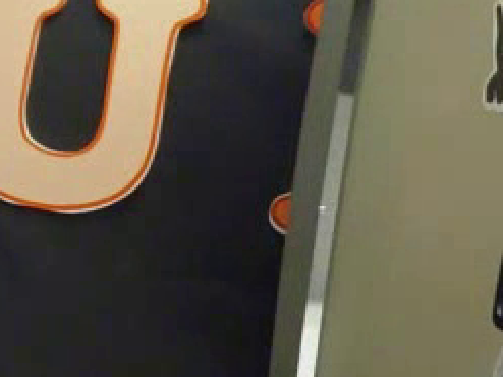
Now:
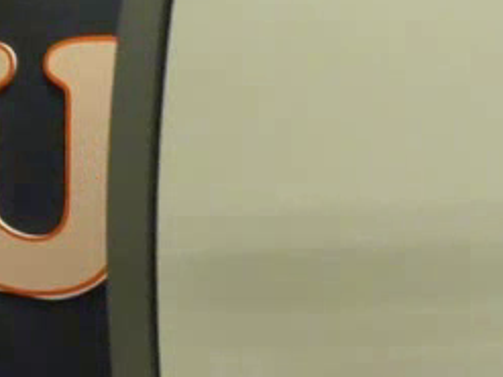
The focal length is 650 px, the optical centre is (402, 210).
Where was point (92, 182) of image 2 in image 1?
[137, 105]
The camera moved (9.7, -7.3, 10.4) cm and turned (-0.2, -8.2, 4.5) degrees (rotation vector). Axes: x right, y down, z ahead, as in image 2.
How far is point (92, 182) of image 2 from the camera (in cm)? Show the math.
Same point in image 1: (137, 105)
Lens distortion: too large to triangulate
Depth by eye ~ 60.5 cm
